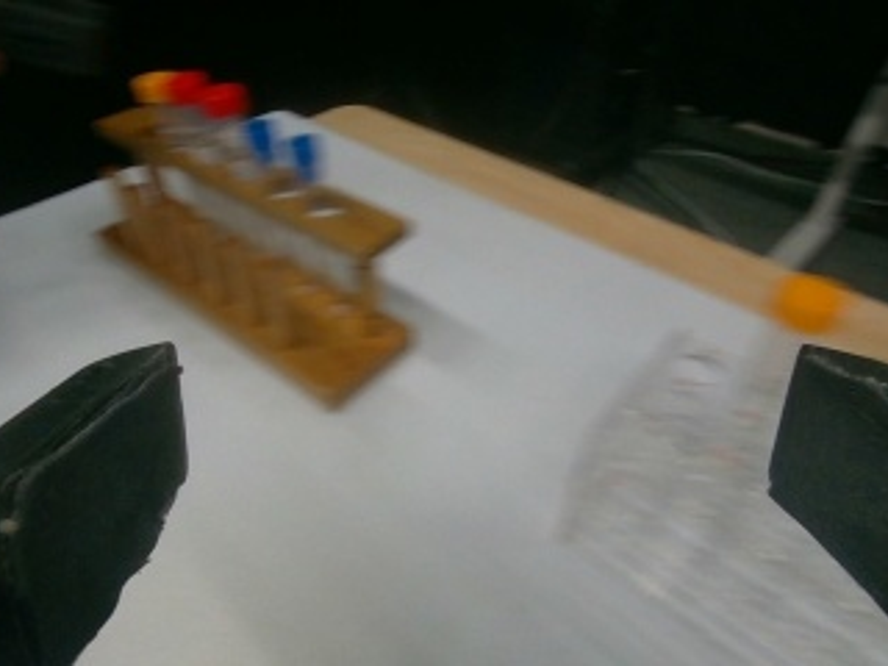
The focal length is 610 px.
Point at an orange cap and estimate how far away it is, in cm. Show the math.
Position in the image: (811, 298)
Edges: (795, 329), (820, 279)
Size in the image = √((820 − 795)² + (329 − 279)²) = 56 px
Physical size ≈ 1.9 cm
Distance from the camera = focal length × physical size ÷ size in the image = 610 × 1.9 ÷ 56 = 20.7 cm
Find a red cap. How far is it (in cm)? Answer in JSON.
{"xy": [226, 95], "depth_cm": 30.6}
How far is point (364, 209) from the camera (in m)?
0.306
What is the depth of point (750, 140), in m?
1.937
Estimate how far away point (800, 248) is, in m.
1.435
